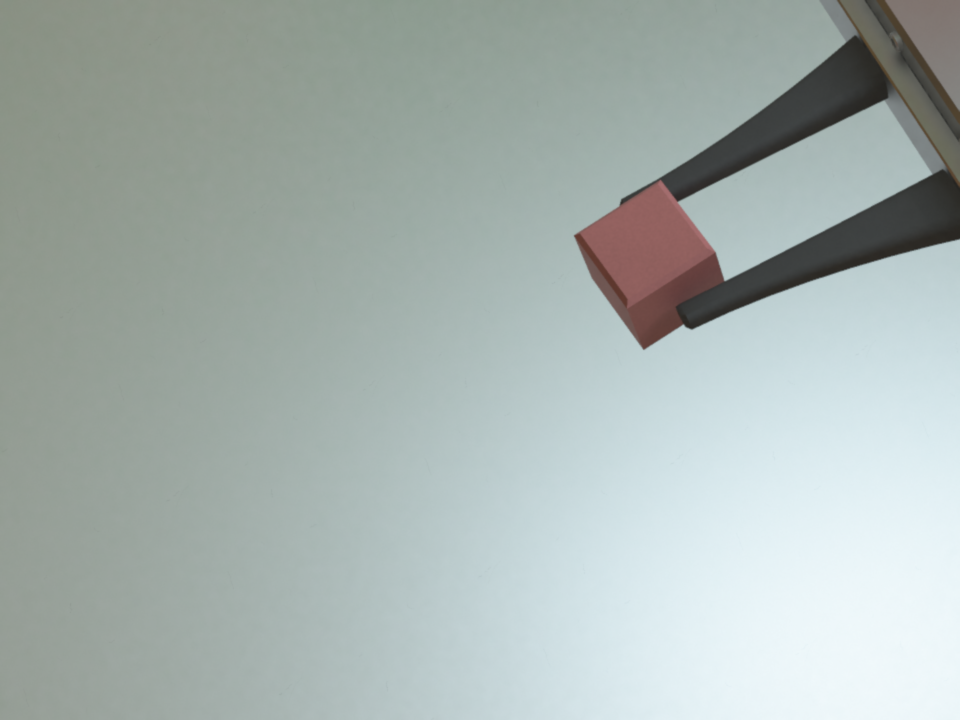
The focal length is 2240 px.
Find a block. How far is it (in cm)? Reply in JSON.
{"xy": [649, 262], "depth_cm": 52.4}
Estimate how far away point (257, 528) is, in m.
1.575
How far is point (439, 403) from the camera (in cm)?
160.8
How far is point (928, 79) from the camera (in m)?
0.523
